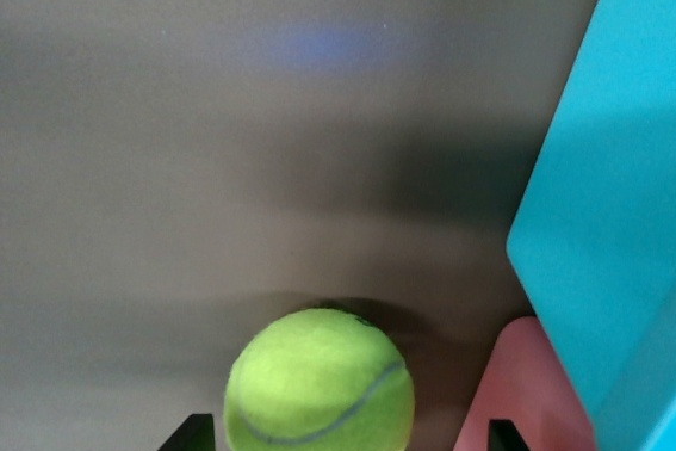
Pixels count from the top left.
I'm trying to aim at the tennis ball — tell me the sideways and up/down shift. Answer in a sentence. To center the tennis ball on the tool axis, the gripper moves 0.009m to the left and 0.018m up.
